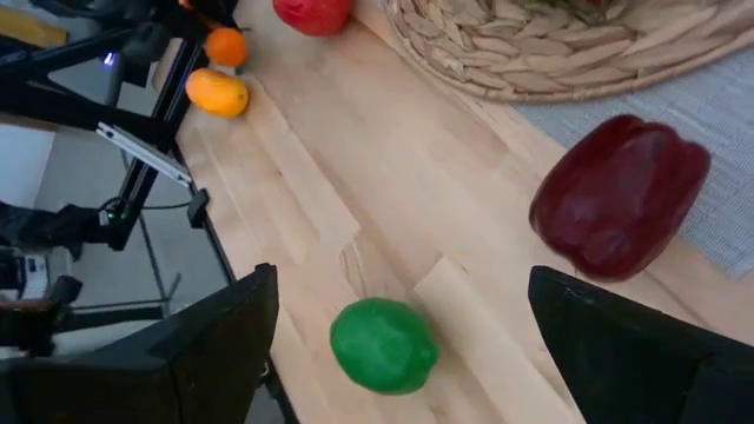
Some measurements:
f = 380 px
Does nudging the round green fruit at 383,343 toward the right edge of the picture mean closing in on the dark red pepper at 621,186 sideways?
Yes.
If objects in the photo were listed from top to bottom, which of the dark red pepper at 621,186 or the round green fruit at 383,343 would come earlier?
The dark red pepper.
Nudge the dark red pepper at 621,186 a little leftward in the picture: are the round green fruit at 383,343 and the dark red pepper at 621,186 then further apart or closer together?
Closer together.
